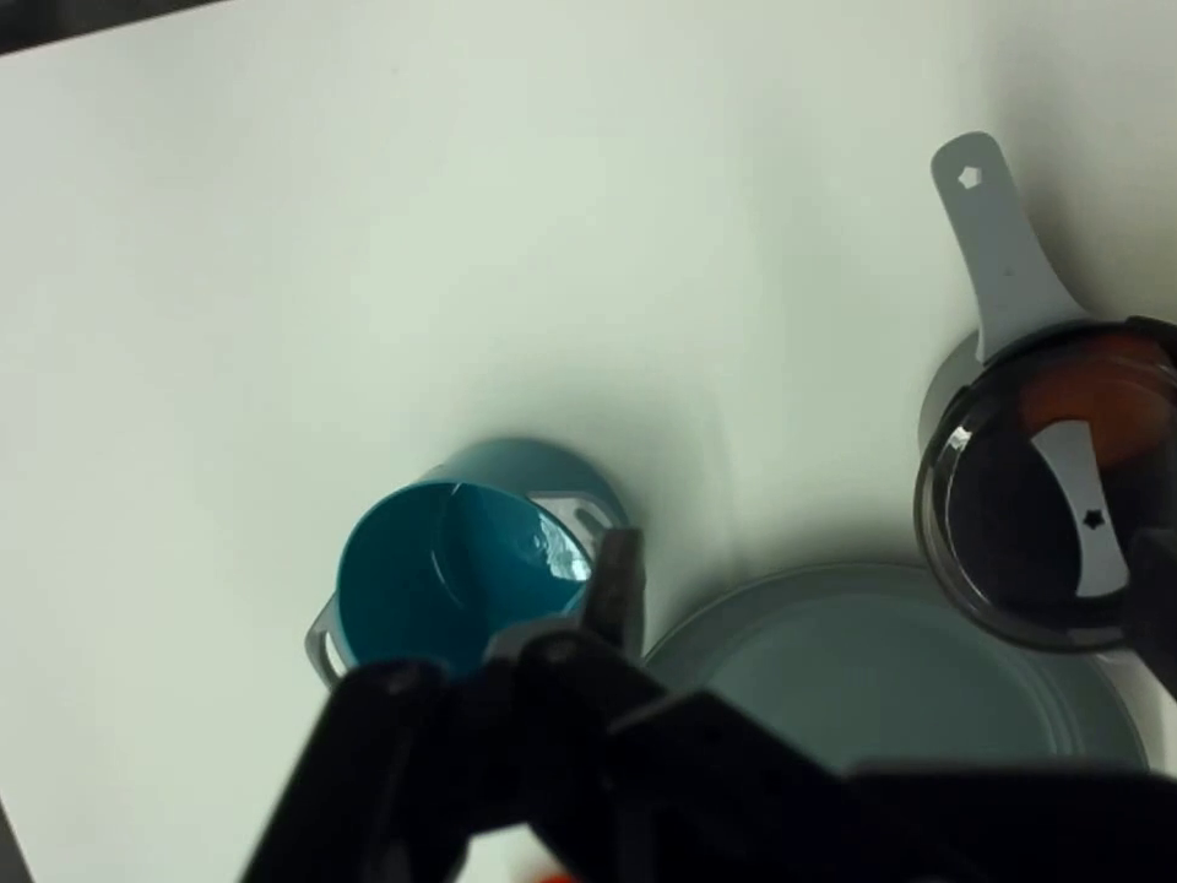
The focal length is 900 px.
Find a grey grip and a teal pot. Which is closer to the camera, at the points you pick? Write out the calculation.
Grey grip: at (1078, 491), depth ≈ 30.8 cm
Teal pot: at (448, 575), depth ≈ 44.8 cm
Depths: 30.8 < 44.8
Answer: grey grip
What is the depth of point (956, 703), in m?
0.436
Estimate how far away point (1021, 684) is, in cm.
42.3
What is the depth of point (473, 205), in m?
0.402
